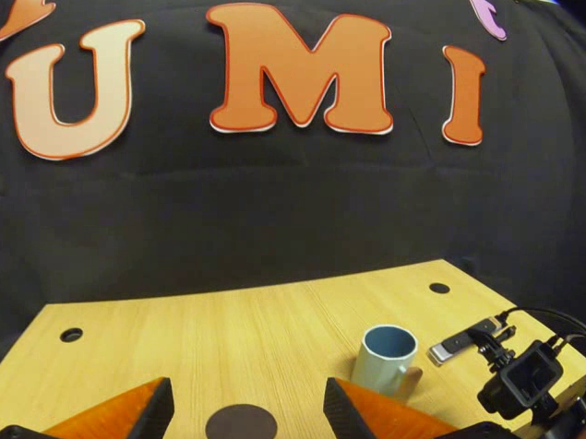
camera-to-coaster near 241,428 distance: 30.1 centimetres
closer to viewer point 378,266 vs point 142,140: point 142,140
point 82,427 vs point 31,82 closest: point 82,427
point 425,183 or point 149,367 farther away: point 425,183
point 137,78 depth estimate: 44.7 centimetres
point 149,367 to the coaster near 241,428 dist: 21.9 centimetres
